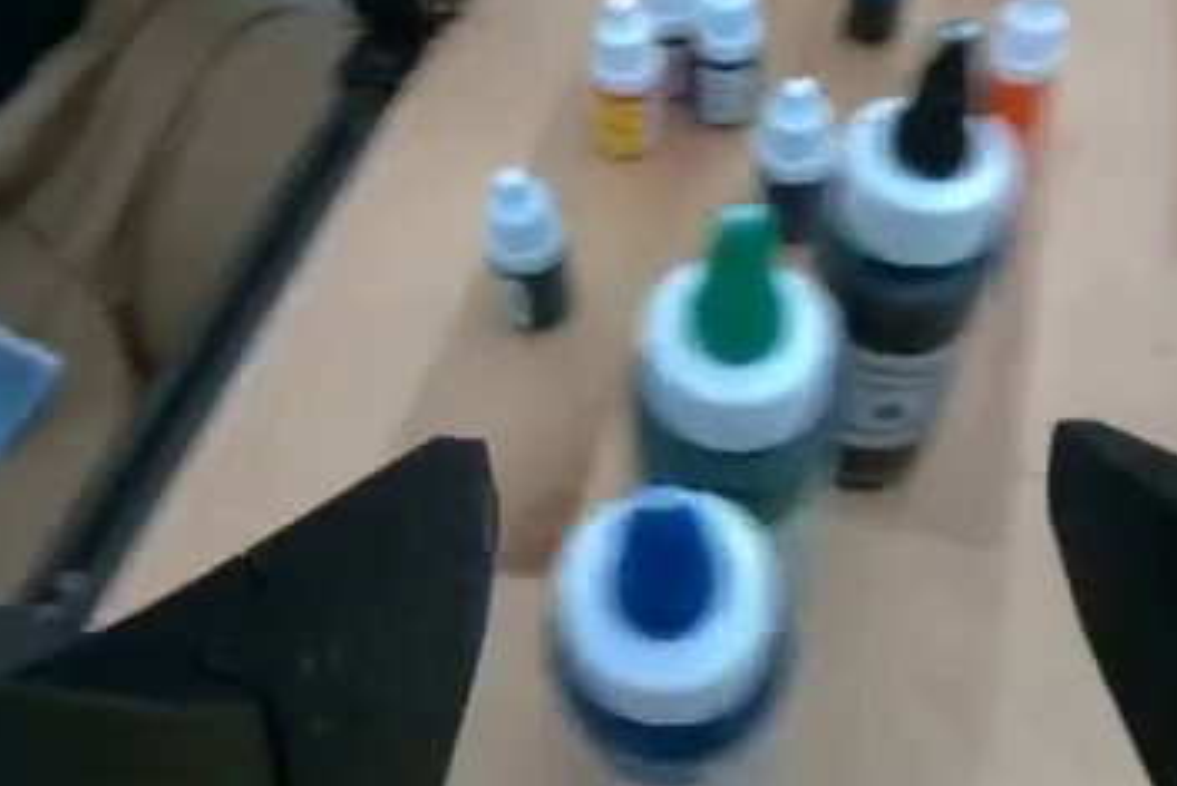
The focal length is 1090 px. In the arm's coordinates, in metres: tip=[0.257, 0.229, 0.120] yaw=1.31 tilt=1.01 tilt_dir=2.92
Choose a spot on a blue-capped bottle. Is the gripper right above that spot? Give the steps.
Blue-capped bottle: pixel (673, 650)
Spot straight below the gripper: (777, 606)
Offset right in the image ~ -0.013 m
Offset up in the image ~ -0.007 m
Image right, in the arm's axes = (cos(yaw), sin(yaw)) = (cos(1.31), sin(1.31)) = (0.258, 0.966)
Image up, in the arm's axes = (-sin(yaw), cos(yaw)) = (-0.966, 0.258)
Move = offset right * image right + offset up * image up = -0.013 * (0.258, 0.966) + (-0.007) * (-0.966, 0.258) = (0.003, -0.014) m
New position = tip + move = (0.257, 0.229) + (0.003, -0.014) = (0.260, 0.215) m
Distance to move = sqrt(0.003**2 + (-0.014)**2) = 0.014 m
Lined up (within 0.02 m)? 0.014 < 0.02, so yes
